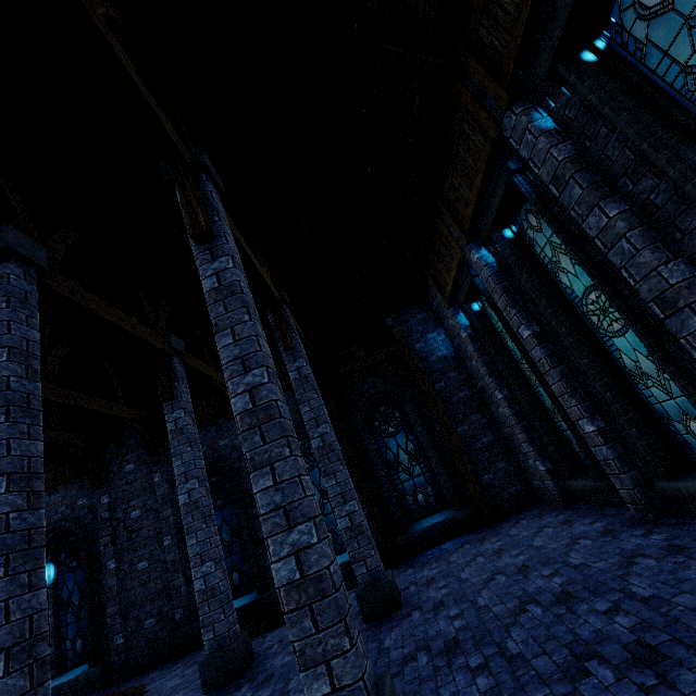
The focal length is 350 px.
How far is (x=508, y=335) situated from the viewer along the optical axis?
855 centimetres

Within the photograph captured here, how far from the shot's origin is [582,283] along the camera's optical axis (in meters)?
5.49

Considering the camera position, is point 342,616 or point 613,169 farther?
point 613,169

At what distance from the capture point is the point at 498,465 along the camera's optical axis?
33.3ft

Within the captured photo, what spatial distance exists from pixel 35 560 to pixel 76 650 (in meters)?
10.4

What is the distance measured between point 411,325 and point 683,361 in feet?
27.0

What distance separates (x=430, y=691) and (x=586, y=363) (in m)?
4.92

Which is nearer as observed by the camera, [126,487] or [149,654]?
[149,654]

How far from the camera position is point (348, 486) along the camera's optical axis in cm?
703

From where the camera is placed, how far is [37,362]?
473cm

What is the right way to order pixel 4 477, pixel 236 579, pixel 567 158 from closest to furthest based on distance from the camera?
pixel 4 477
pixel 567 158
pixel 236 579

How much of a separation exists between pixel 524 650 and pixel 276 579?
271 cm

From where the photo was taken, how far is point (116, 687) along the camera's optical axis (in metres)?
9.12

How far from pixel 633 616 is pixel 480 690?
1.66 m

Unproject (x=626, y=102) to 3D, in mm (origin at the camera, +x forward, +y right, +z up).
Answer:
(3586, 2874, 2527)

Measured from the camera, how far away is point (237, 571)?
1045cm

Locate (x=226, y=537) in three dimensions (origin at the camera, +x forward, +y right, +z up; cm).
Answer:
(1082, -377, -590)

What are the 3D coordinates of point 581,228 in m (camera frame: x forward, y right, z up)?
(4.77, 3.19, 1.63)

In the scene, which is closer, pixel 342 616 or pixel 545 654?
pixel 342 616

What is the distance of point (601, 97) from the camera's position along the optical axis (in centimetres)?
369

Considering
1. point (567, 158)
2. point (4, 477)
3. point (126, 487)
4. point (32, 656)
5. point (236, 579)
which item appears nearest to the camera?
point (32, 656)

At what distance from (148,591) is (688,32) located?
1509 cm

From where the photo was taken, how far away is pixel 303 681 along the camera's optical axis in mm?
2816
